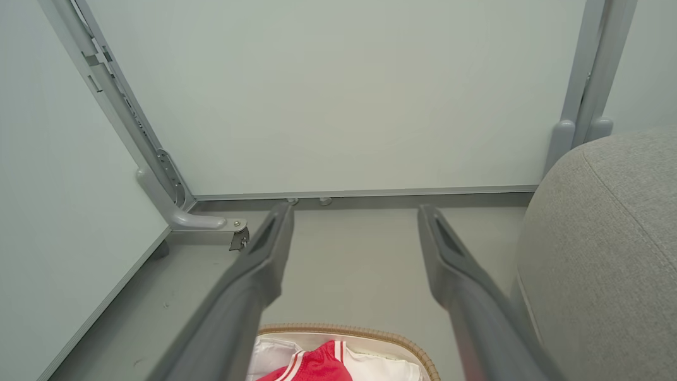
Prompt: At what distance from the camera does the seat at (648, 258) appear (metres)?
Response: 0.227

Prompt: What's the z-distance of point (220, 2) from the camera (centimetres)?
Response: 54.3

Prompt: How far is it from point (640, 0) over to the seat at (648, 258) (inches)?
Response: 17.8

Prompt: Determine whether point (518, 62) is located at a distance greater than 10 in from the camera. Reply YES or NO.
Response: YES

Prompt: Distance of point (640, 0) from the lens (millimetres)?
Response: 430

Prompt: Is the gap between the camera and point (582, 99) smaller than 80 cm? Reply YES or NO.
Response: YES

